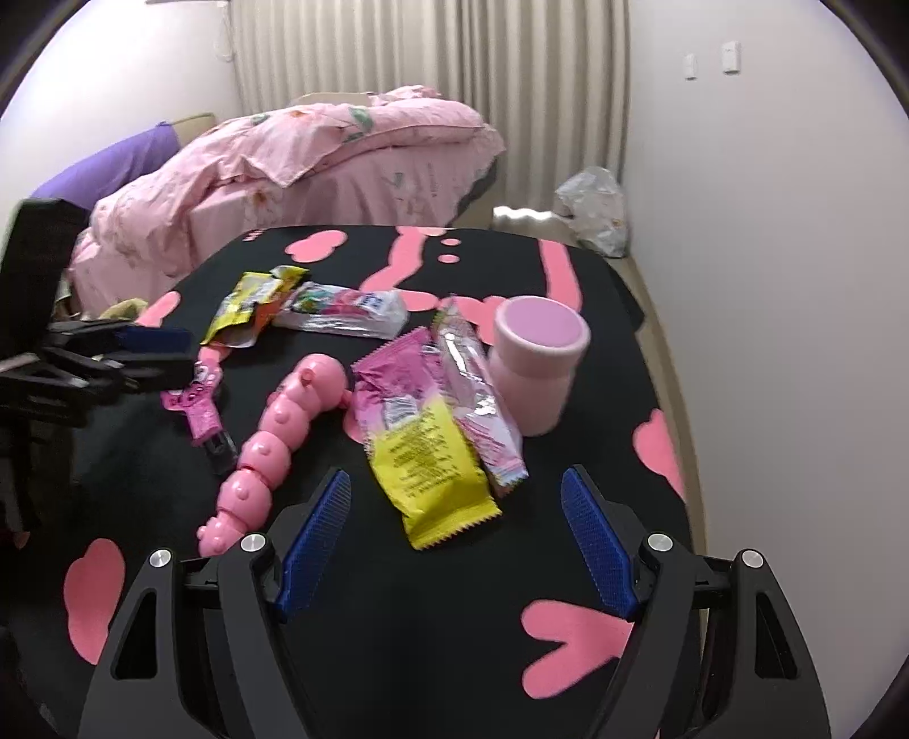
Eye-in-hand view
Tapping the caterpillar toy on its right side as the camera sees it: will that move the caterpillar toy away from the yellow packet @ <432, 472>?
yes
A bar sliding in from the right side of the image would reach which one last, the caterpillar toy or the yellow packet @ <432, 472>?
the caterpillar toy
